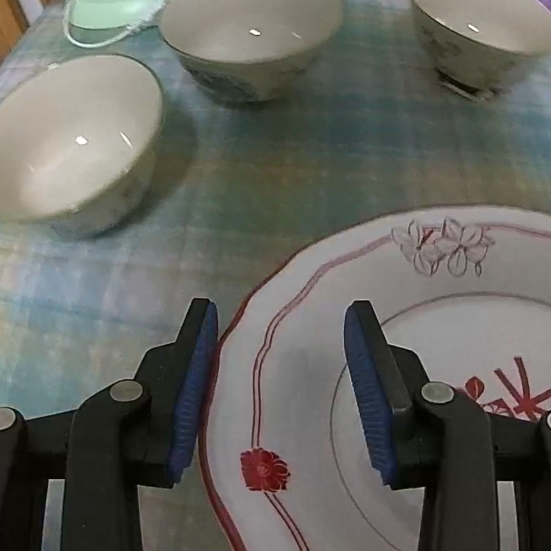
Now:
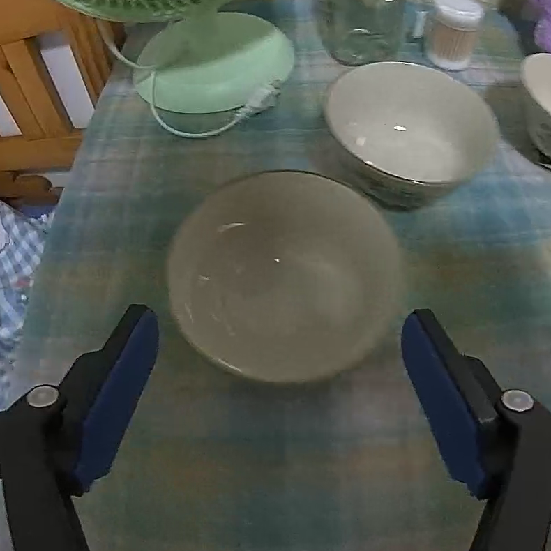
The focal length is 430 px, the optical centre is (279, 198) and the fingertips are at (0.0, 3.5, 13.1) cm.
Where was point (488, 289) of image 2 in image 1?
[317, 196]
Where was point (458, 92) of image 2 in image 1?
out of view
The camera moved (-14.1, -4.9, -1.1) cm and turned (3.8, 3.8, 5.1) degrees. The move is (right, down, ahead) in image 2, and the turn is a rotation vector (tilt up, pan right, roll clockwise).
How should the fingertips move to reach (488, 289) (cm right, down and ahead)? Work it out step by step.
Same point in image 1: (317, 196)
Lens distortion: too large to triangulate
Estimated depth ≈ 27.5 cm
Right of the camera ≈ 14.9 cm
Down from the camera ≈ 6.4 cm
From the fingertips = (right, down, depth) − fingertips = (14.9, 6.4, 27.5) − (0.0, 3.5, 13.1) = (14.9, 2.9, 14.4) cm
Between the fingers? no
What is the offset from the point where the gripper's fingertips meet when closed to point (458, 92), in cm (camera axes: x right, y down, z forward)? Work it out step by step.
Same point in image 1: out of view, so can't triangulate
Estimated depth ≈ 30.4 cm
Right of the camera ≈ 13.8 cm
Down from the camera ≈ -8.2 cm
From the fingertips = (right, down, depth) − fingertips = (13.8, -8.2, 30.4) − (0.0, 3.5, 13.1) = (13.8, -11.7, 17.3) cm
Between the fingers? no
